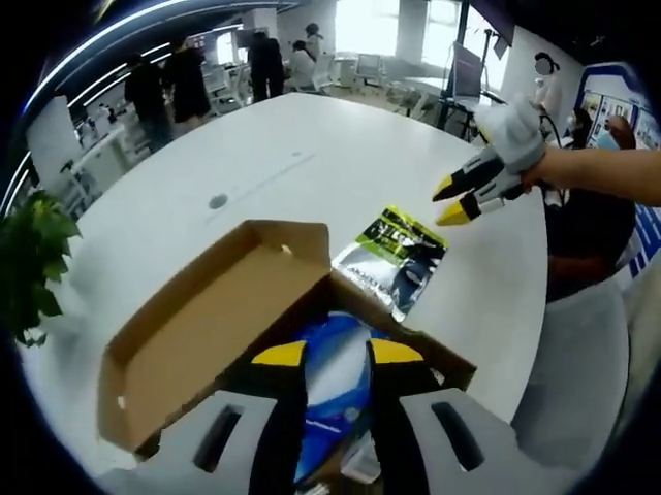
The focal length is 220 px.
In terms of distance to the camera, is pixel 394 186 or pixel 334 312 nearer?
pixel 334 312

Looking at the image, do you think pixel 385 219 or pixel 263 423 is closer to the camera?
pixel 263 423

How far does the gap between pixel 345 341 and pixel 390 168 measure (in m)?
0.376

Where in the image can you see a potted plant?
(31, 258)

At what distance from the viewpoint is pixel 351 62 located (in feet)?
10.584

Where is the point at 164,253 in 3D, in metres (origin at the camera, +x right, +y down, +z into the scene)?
(-0.304, 0.013, 0.292)

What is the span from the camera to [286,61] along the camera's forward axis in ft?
7.187

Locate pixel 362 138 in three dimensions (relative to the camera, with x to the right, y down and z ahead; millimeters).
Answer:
(61, -285, 530)

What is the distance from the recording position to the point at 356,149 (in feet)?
1.604

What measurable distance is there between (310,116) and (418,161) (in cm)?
41.3

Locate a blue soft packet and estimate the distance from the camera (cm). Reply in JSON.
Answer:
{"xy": [336, 387], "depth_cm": 15.5}

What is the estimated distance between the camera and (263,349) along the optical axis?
0.155 meters

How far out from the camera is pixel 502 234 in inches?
13.22

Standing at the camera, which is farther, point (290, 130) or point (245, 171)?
point (290, 130)

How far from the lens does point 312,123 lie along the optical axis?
0.600 metres

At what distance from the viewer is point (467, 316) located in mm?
243

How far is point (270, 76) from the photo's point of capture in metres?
2.066

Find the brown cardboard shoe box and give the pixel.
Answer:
[196,345]

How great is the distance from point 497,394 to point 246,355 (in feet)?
0.961

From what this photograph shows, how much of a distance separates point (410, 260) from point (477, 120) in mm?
207
